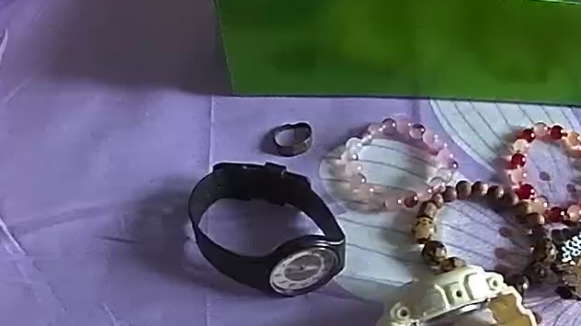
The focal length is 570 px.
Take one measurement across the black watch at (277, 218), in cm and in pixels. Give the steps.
Physical size: about 5.5 cm
Opposite edges: (223, 273), (310, 186)
Size in pixels = sqrt((310 - 223)^2 + (273 - 186)^2) = 123 px
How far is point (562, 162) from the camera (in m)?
0.28
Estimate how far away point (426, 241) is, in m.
0.25
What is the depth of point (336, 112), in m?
0.30
